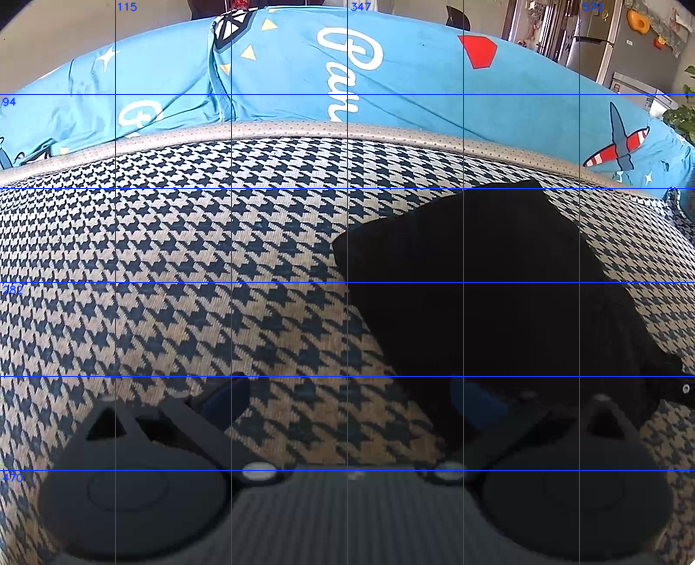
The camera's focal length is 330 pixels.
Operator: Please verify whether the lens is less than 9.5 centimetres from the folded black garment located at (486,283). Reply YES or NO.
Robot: NO
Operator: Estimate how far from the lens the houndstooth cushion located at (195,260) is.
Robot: approximately 22 centimetres
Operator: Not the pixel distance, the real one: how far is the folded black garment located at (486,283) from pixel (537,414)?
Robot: approximately 12 centimetres
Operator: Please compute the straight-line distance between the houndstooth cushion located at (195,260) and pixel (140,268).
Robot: approximately 5 centimetres
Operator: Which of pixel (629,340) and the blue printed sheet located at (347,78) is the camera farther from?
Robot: the blue printed sheet located at (347,78)
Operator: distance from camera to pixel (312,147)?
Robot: approximately 33 centimetres
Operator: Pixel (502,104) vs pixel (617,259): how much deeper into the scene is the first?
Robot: approximately 9 centimetres
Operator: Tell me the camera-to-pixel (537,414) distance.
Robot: approximately 8 centimetres
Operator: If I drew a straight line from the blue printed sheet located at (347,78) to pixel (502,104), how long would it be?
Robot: approximately 21 centimetres
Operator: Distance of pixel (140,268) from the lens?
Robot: approximately 21 centimetres
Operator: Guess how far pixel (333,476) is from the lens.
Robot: approximately 6 centimetres
